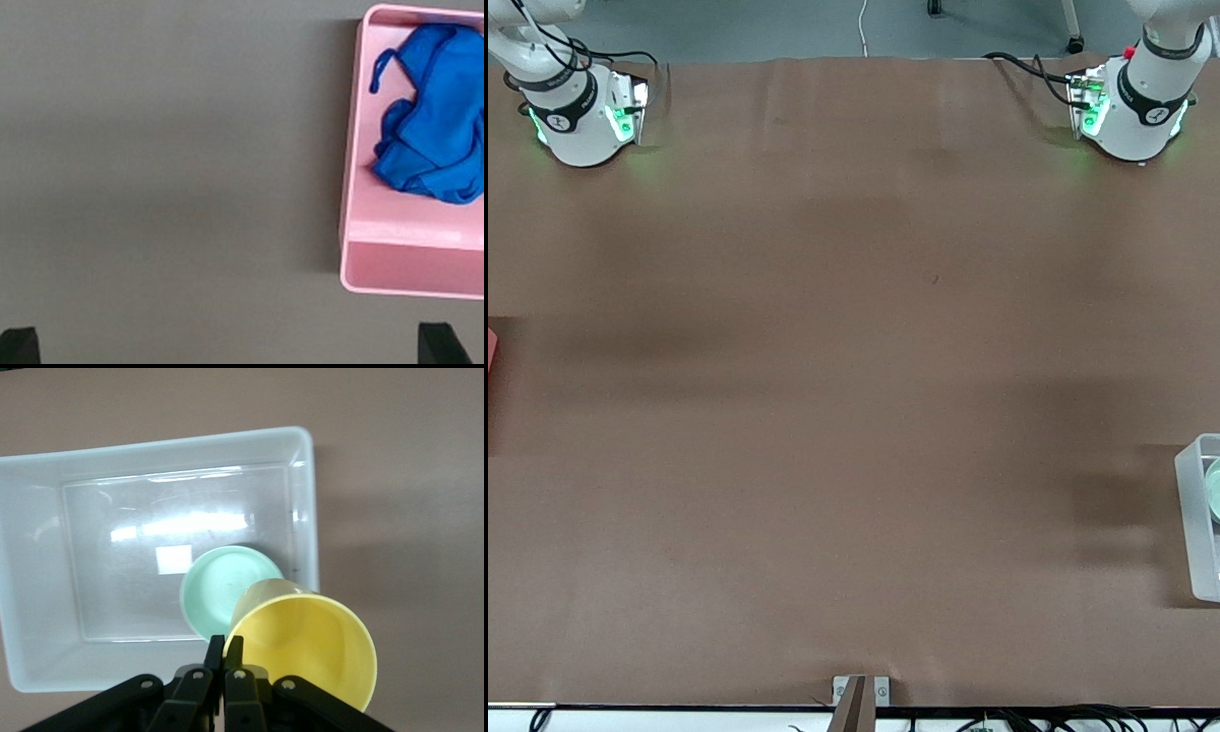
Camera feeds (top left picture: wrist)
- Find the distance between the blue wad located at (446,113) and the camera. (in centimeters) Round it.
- 58 cm
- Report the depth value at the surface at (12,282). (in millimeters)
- 682 mm
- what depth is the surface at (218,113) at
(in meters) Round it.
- 0.63 m
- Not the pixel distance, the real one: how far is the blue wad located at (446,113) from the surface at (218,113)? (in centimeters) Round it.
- 22 cm
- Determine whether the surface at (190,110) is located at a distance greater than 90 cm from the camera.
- no
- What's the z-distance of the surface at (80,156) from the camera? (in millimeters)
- 645 mm
